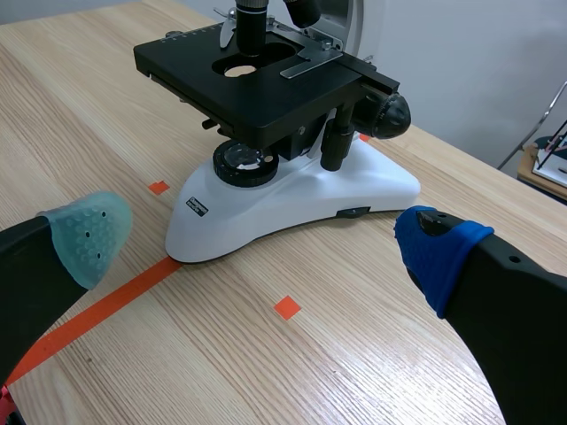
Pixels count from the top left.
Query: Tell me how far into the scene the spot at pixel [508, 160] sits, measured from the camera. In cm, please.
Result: It's 132.1 centimetres away.
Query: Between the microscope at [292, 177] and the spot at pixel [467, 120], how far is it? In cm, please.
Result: Estimated: 122.9 centimetres.
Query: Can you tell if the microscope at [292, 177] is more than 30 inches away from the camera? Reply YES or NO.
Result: NO.
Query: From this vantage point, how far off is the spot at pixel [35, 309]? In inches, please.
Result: Somewhere near 3.3 inches.
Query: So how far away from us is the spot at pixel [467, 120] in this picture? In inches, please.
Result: Around 52.2 inches.
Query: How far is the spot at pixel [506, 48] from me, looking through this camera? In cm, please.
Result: I'd say 114.3 centimetres.
